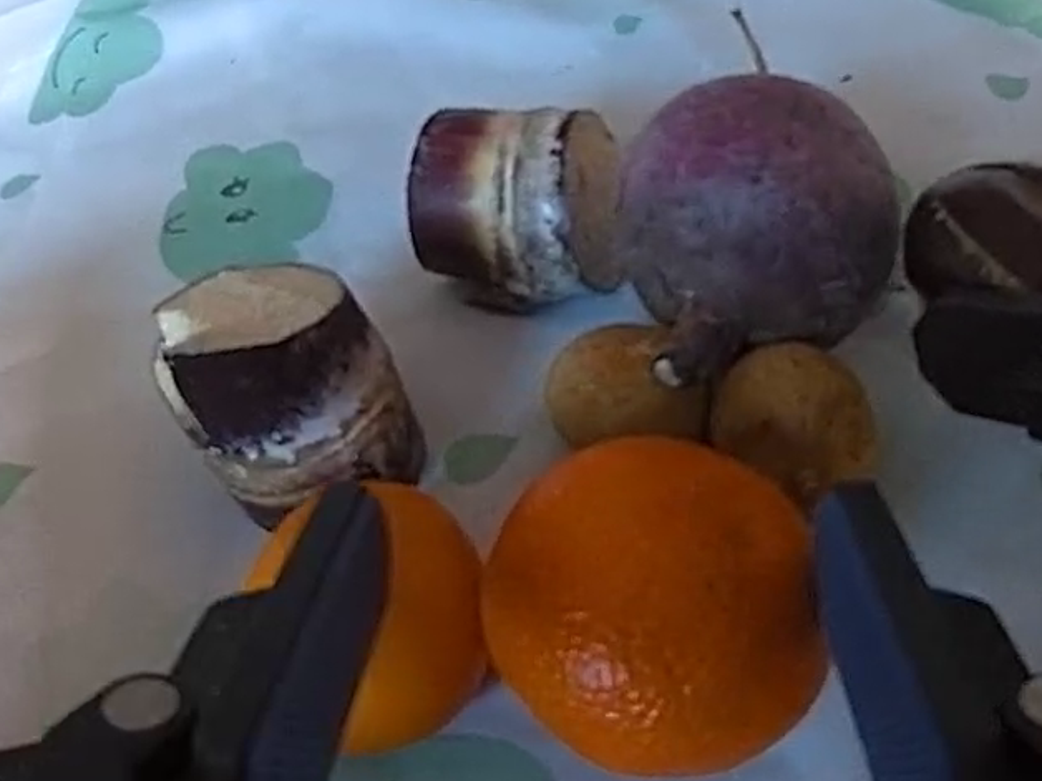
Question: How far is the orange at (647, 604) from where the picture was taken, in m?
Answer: 0.111

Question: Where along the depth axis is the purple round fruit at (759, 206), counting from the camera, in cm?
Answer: 15.5

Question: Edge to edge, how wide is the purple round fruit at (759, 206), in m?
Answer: 0.047

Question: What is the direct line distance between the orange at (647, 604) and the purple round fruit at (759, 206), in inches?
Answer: 2.6

